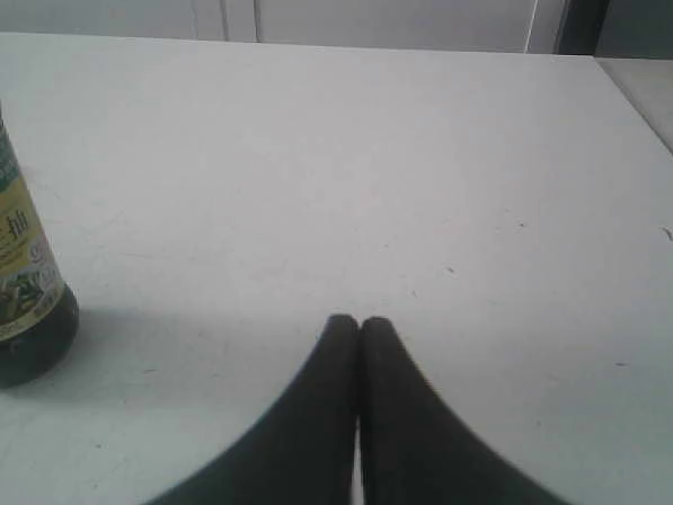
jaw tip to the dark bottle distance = 8.8 in
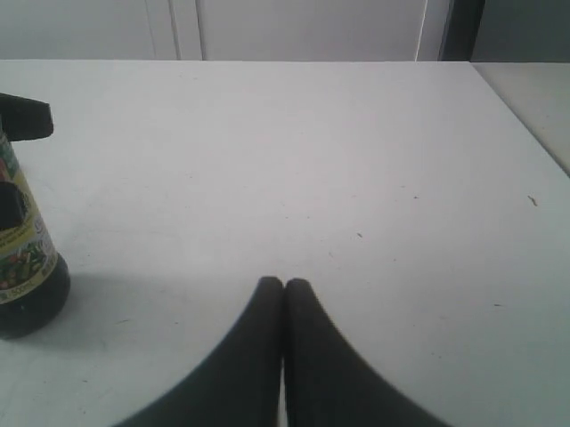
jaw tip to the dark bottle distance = 8.7 in
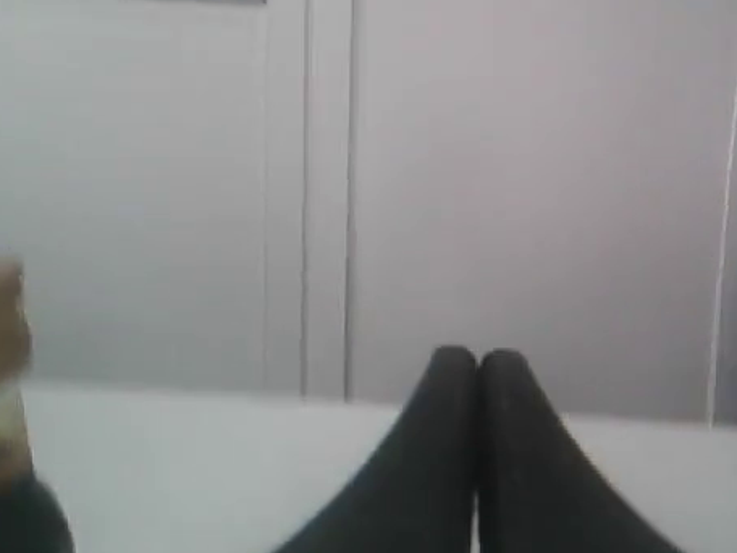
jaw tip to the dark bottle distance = 8.2 in
